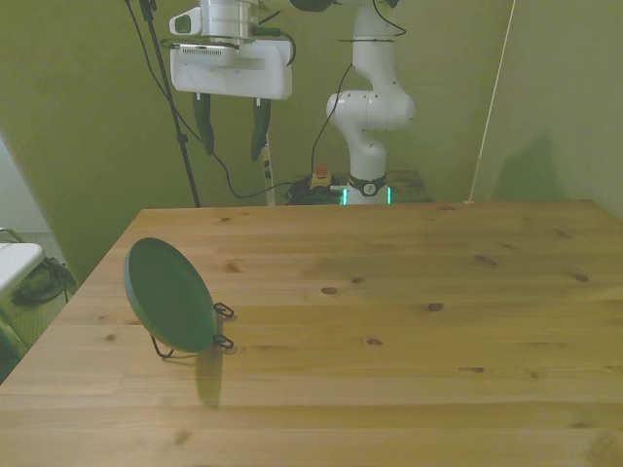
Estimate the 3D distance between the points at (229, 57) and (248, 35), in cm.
4.4
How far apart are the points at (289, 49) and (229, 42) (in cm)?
8.8
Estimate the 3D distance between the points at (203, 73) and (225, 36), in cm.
7.2
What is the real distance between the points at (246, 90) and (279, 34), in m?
0.09
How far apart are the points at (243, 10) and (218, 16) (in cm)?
3.6
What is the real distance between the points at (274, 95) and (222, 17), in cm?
12.1
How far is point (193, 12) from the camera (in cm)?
53.2
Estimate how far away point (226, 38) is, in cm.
54.0
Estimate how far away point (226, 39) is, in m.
0.54
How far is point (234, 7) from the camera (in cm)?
51.5
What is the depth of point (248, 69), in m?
0.55
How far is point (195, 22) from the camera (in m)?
0.54
